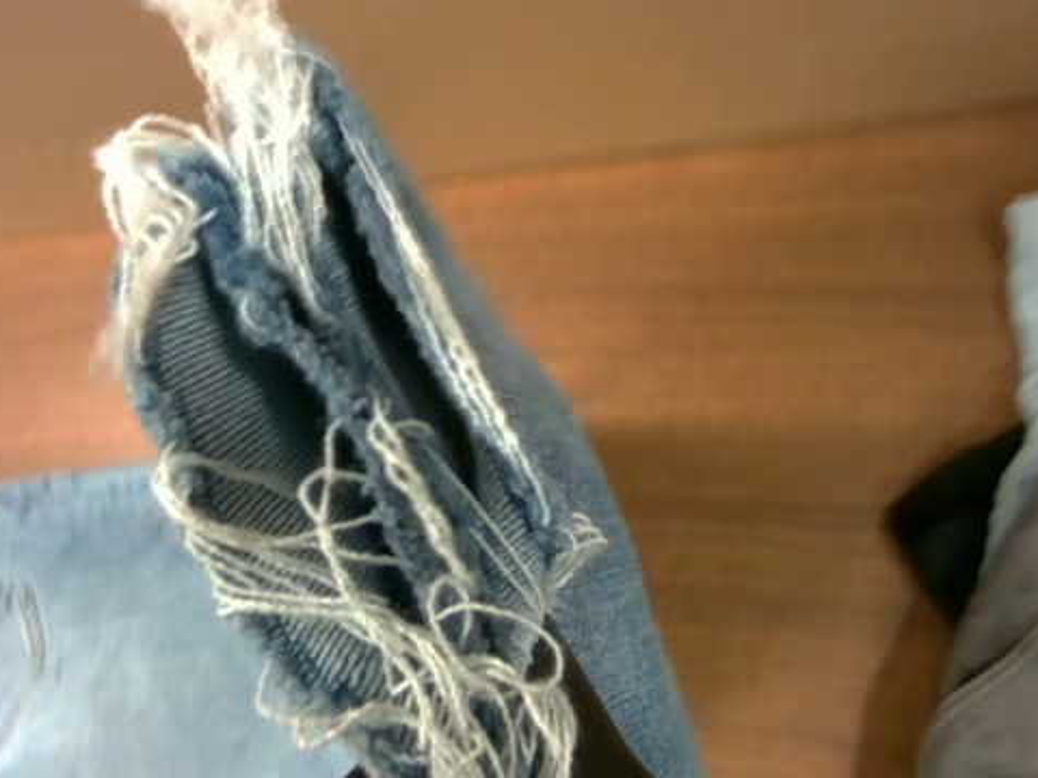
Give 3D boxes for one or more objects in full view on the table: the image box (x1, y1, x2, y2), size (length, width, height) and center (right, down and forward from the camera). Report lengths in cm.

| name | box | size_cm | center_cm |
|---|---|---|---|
| black cloth | [889, 424, 1025, 625] | [9.2, 4.0, 2.2] | [20.1, 5.7, 33.6] |

